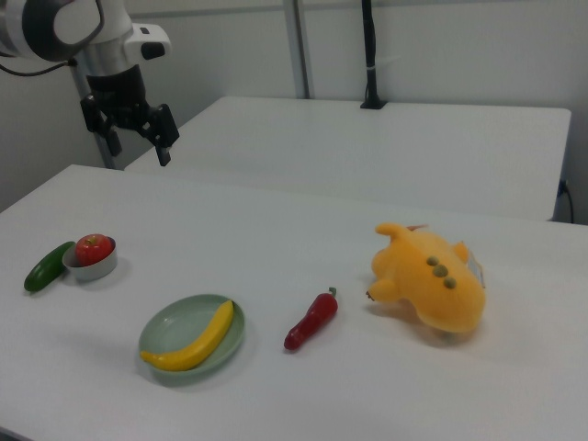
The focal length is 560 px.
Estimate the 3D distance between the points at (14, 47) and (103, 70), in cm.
12.5
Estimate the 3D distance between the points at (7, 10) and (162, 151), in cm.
30.0
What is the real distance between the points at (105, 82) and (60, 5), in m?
0.153
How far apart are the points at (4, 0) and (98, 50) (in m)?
0.132
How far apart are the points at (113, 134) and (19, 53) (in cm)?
24.8
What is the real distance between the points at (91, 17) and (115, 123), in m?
0.213
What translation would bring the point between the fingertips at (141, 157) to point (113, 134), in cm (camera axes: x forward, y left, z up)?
-0.9, 4.2, 3.6
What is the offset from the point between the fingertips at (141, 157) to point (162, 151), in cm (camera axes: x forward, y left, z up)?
-3.9, -4.4, 0.6
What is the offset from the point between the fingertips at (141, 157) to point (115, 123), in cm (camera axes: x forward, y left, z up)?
-5.0, 2.6, 4.7
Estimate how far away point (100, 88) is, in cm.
78.3
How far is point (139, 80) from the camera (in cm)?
80.6
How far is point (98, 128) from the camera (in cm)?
88.7
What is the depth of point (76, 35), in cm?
66.0
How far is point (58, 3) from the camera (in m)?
0.629
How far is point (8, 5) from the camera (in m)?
0.622
